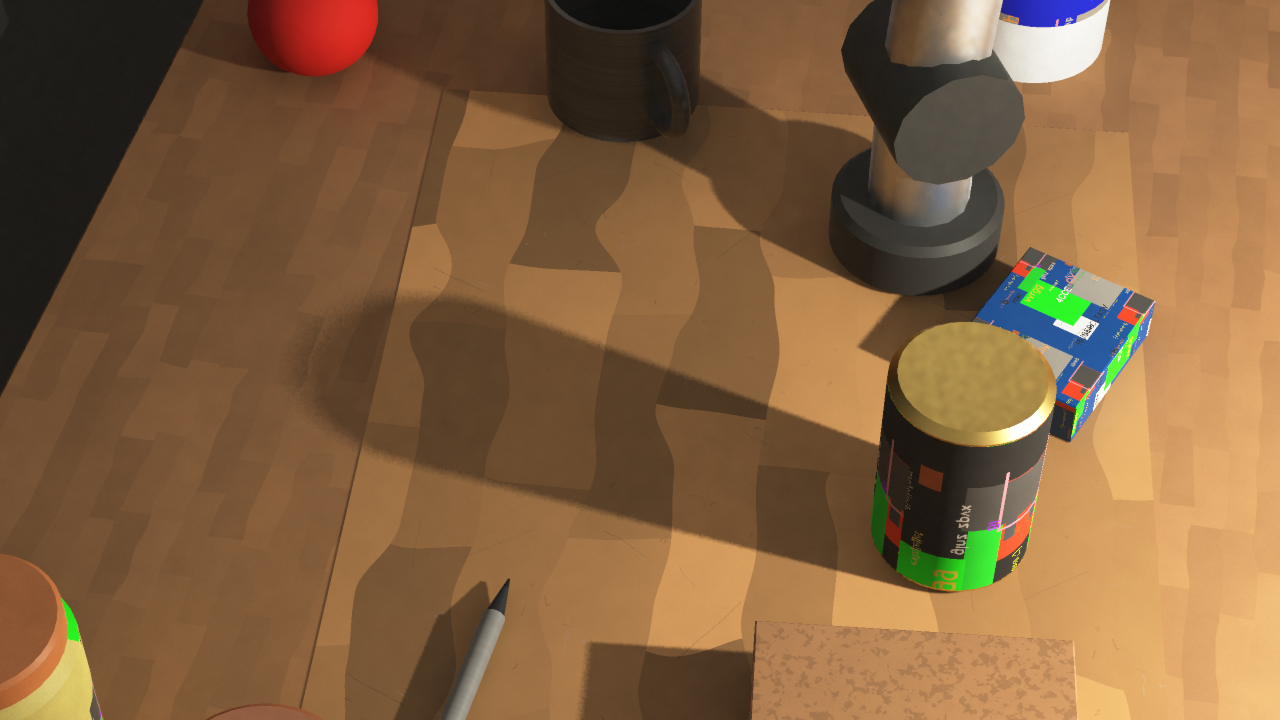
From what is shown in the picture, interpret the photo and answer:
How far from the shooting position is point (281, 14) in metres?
1.311

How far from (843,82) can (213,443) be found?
0.422 m

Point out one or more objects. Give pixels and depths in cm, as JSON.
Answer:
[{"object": "box", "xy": [1071, 329], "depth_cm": 118.7}]

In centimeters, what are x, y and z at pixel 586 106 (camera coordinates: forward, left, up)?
(130.7, 2.9, 13.8)

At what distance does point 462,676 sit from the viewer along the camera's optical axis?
1.061 m

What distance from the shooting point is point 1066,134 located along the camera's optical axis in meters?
1.326

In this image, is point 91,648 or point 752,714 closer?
point 752,714

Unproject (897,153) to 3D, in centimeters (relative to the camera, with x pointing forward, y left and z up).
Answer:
(116.2, -12.5, 10.0)

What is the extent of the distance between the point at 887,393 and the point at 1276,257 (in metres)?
0.313

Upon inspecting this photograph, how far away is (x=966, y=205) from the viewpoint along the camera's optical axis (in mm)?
1235

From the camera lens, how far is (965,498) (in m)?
1.054

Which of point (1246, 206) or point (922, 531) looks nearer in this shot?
point (922, 531)

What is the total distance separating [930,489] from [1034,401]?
6.0cm

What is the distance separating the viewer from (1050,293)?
120.4 cm

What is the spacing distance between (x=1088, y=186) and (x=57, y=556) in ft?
1.885

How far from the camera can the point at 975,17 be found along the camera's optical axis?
3.705 feet

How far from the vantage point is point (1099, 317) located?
119.3cm

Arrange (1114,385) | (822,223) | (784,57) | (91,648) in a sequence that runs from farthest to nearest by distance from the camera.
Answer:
(784,57) > (822,223) > (1114,385) > (91,648)
